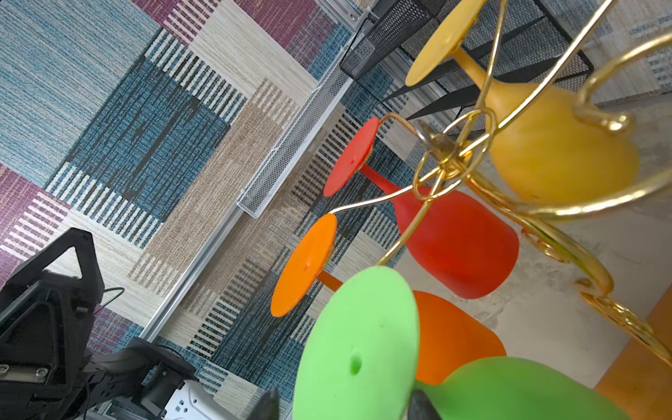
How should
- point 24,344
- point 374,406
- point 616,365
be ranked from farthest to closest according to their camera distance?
point 616,365 > point 24,344 > point 374,406

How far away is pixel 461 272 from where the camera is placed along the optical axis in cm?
27.9

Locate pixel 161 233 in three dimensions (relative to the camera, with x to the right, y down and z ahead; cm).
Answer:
(-39.2, 5.2, 72.7)

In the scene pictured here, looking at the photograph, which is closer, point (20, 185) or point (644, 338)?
point (644, 338)

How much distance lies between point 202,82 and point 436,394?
762 millimetres

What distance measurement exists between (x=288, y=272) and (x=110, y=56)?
69.5cm

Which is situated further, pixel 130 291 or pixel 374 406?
pixel 130 291

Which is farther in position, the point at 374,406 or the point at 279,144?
the point at 279,144

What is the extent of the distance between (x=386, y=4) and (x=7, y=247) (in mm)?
874

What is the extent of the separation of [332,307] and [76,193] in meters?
0.744

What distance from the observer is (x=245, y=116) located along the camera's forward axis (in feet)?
2.495

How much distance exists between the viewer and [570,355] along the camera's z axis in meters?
0.363

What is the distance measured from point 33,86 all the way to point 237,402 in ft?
2.556

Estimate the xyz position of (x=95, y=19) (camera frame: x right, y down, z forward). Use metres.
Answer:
(-0.479, -0.354, 0.668)

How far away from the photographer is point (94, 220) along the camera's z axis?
68.9cm

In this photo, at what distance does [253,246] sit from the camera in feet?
2.579

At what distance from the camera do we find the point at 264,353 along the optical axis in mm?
813

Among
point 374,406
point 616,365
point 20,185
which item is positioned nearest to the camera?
point 374,406

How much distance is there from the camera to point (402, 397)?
0.092 meters

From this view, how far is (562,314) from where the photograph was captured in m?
0.399

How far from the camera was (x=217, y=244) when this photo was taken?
739mm

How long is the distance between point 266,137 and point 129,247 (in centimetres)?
38.1

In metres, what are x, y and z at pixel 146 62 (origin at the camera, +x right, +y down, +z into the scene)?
(-0.396, -0.288, 0.698)
